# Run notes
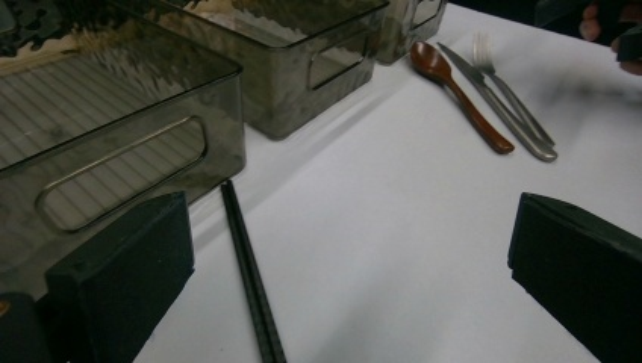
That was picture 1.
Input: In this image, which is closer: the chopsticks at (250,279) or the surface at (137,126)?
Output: surface at (137,126)
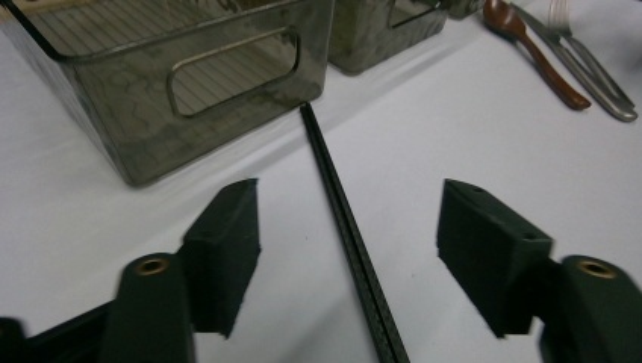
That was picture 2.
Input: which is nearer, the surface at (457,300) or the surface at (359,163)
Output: surface at (457,300)
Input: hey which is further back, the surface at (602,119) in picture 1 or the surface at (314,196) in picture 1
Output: surface at (602,119) in picture 1
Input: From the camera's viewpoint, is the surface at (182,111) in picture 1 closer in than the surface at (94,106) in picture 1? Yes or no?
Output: Yes.
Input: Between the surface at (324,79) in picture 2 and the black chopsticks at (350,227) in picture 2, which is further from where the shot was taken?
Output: surface at (324,79) in picture 2
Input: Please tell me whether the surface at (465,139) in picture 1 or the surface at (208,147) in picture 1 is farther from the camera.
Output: surface at (465,139) in picture 1
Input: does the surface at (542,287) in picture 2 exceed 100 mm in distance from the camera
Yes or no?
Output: No.
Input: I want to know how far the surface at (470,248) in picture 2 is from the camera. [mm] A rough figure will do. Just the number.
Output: 86
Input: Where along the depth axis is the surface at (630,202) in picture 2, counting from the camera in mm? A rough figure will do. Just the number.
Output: 216
